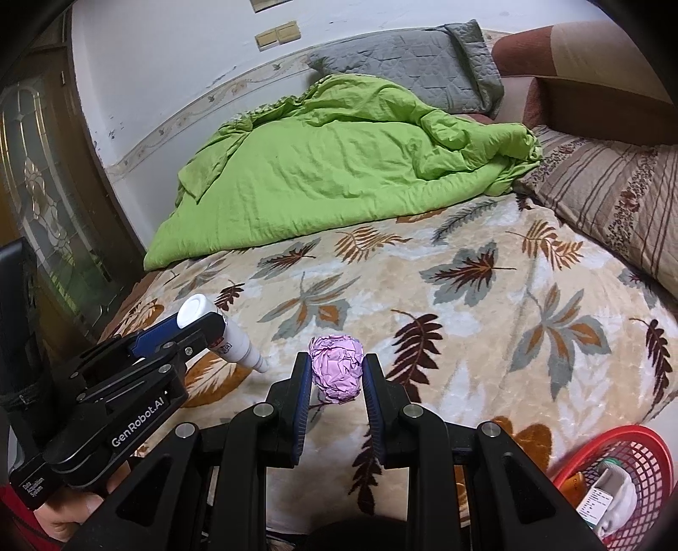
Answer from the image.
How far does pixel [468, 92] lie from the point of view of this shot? roughly 599mm
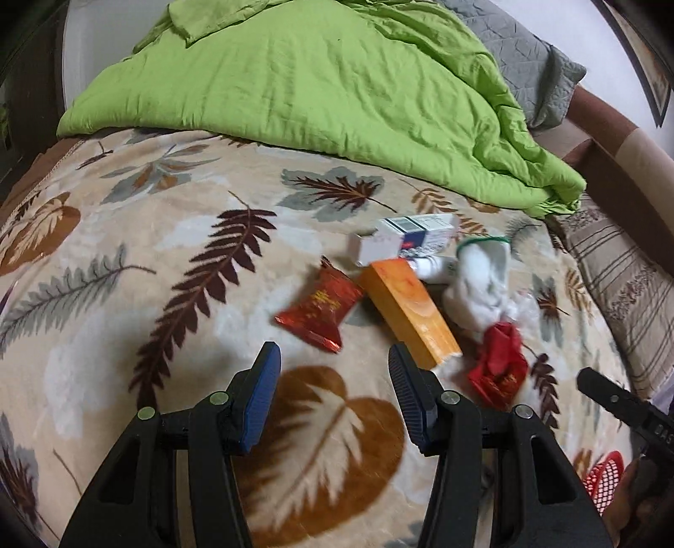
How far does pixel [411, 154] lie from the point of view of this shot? roughly 398mm
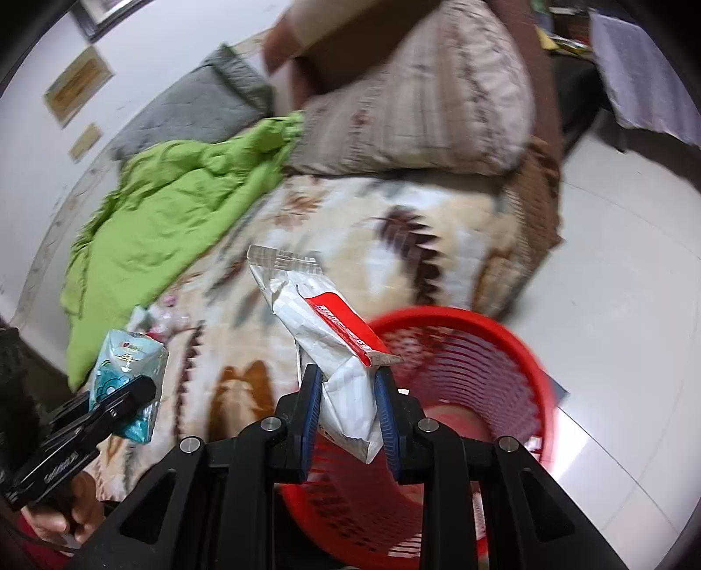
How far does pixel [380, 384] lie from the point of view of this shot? roughly 108mm
